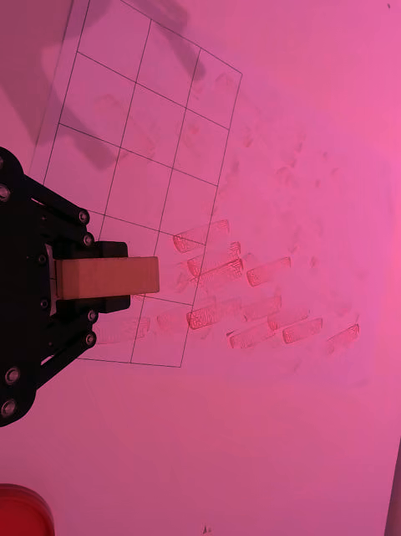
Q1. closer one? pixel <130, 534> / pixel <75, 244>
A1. Pixel <75, 244> is the nearer one.

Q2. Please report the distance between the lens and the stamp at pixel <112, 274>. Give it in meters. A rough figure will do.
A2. 0.15 metres.

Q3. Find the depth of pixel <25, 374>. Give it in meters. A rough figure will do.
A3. The camera is 0.10 metres from pixel <25, 374>.

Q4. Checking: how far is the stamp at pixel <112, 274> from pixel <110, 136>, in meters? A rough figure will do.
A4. Looks like 0.07 metres.

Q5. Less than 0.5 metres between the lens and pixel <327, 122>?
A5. yes

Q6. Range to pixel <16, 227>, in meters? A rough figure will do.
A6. Roughly 0.10 metres from the viewpoint.

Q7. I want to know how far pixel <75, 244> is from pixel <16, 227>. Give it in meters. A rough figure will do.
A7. It comes to 0.04 metres.

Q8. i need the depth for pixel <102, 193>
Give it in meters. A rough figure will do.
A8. Somewhere near 0.16 metres.

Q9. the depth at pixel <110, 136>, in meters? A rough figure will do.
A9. 0.16 metres.

